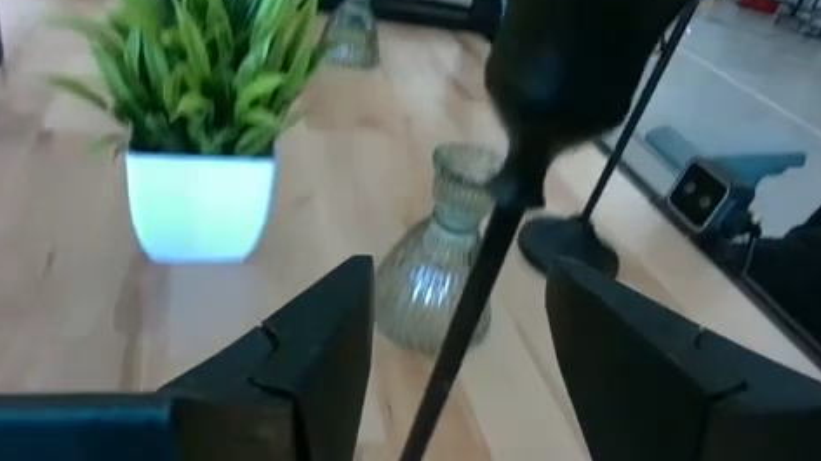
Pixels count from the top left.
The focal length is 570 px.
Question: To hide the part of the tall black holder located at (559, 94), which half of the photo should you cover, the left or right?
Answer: Right

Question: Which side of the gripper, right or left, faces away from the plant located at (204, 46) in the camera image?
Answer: Right

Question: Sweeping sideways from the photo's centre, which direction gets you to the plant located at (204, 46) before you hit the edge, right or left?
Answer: Left

